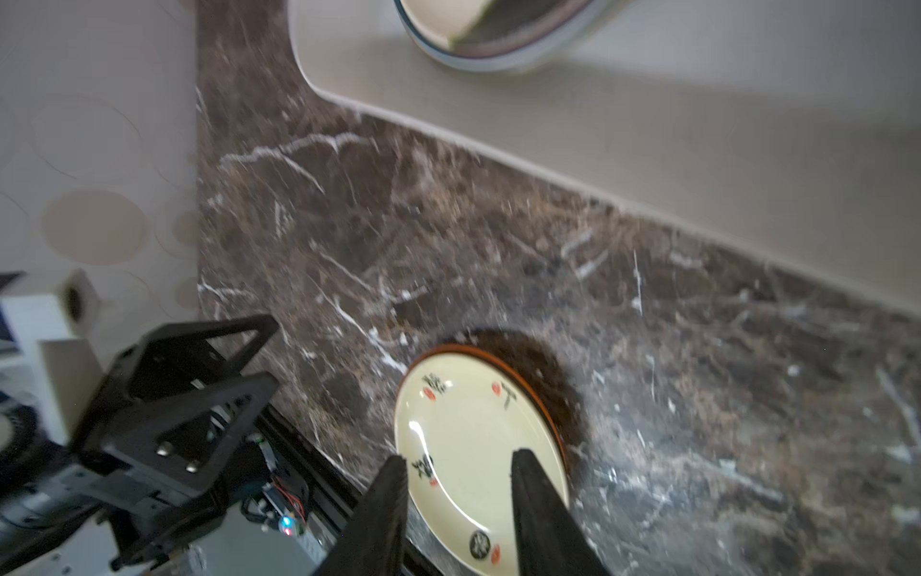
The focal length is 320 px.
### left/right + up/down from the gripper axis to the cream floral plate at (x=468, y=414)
right: 0.9 cm; down: 11.1 cm

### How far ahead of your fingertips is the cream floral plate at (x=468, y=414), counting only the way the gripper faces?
12.1 cm

